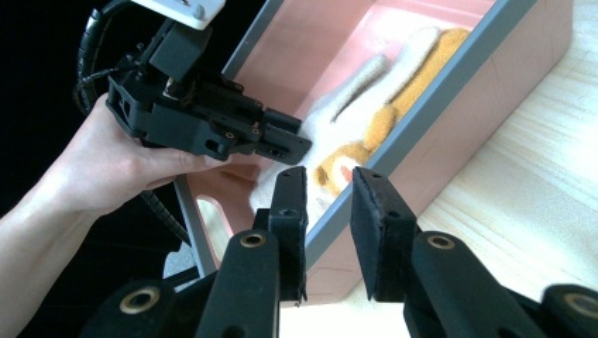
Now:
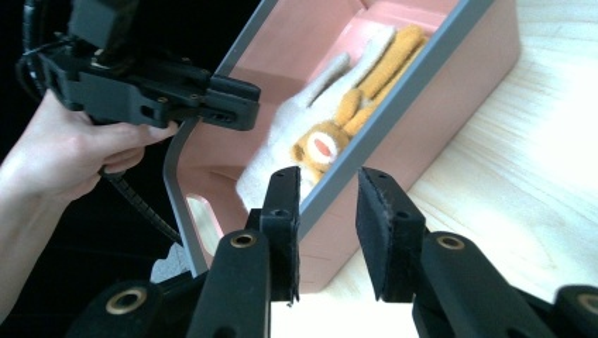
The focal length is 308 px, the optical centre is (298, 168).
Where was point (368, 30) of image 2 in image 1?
[390, 18]
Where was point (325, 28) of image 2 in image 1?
[342, 18]
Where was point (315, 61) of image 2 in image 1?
[331, 53]
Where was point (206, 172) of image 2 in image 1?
[217, 172]
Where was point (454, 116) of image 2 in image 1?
[493, 114]
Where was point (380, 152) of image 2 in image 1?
[411, 157]
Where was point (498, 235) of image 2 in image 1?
[545, 250]
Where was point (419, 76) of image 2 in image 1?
[461, 70]
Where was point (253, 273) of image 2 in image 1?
on the gripper
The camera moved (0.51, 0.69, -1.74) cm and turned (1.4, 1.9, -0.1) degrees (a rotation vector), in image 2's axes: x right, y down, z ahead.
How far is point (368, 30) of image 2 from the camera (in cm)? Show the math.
Same point in image 1: (390, 18)
Lens distortion: small
With the camera's turn undone = (390, 18) rotated by (-1.4, -1.9, 0.1) degrees = (378, 29)
Shift in x = 378 - 368 = 10 px
Pixels from centre = 378 - 298 = 80 px
Depth = (focal length * move right - pixels from centre * move ahead) / shift = (308 * 0.51 - 80 * (-1.74)) / 10 = (157.08 - (-139.2)) / 10 = 296.28 / 10 = 29.6 cm
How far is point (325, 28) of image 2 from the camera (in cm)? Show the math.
Same point in image 1: (342, 18)
Lens distortion: small
With the camera's turn undone = (342, 18) rotated by (-1.4, -1.9, 0.1) degrees = (331, 28)
Shift in x = 331 - 325 = 6 px, too small to triangulate
Depth ~ 31.6 cm
